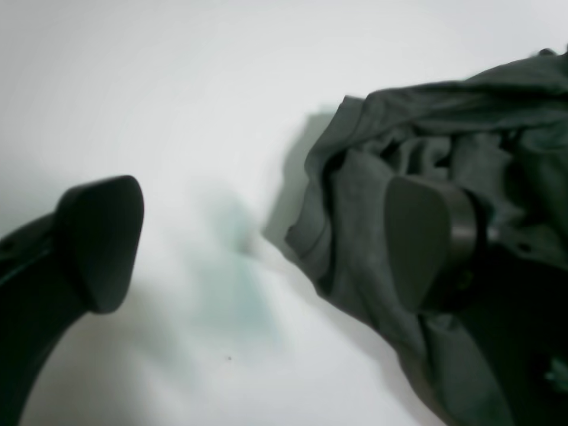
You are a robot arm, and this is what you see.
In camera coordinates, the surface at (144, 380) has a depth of 18.6 centimetres.
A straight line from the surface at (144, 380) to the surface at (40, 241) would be 15.6 centimetres long.
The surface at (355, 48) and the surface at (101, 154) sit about 26.0 centimetres from each other.
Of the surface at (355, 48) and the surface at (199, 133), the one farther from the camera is the surface at (355, 48).
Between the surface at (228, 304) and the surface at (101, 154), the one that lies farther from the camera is the surface at (101, 154).
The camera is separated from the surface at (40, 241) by 6.5 centimetres.
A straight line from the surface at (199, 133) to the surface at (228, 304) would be 14.4 centimetres long.
